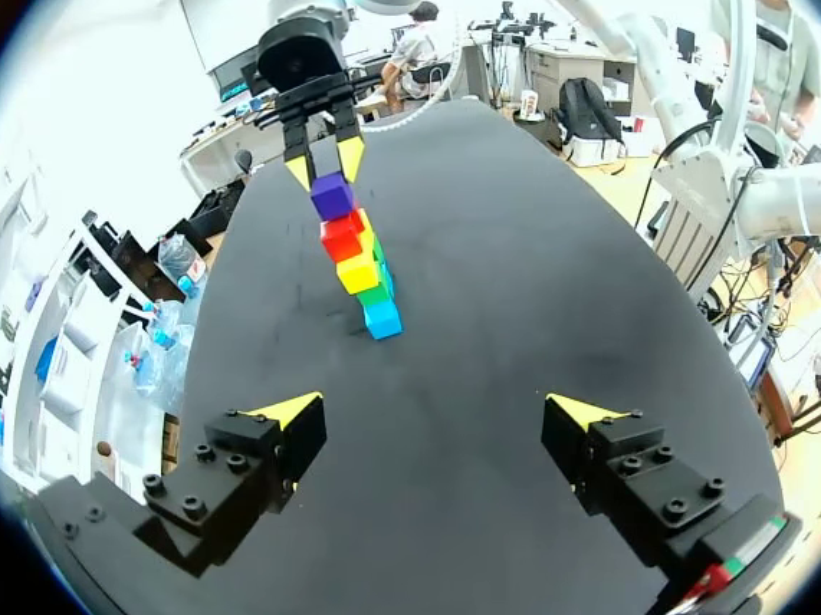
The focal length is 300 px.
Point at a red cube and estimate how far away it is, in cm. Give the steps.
Location: (340, 232)
Opposite edges: (336, 219), (353, 256)
Span in pixels = √((353 − 336)² + (256 − 219)²) = 41 px
True span ≈ 3.7 cm
Distance = focal length × true span / span in pixels = 300 × 3.7 / 41 = 27.1 cm
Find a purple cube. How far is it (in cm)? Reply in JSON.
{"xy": [329, 194], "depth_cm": 23.8}
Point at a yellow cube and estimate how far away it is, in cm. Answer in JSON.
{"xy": [358, 273], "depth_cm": 26.7}
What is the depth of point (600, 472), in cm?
6.3
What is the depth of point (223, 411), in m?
0.286
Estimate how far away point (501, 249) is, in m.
0.370
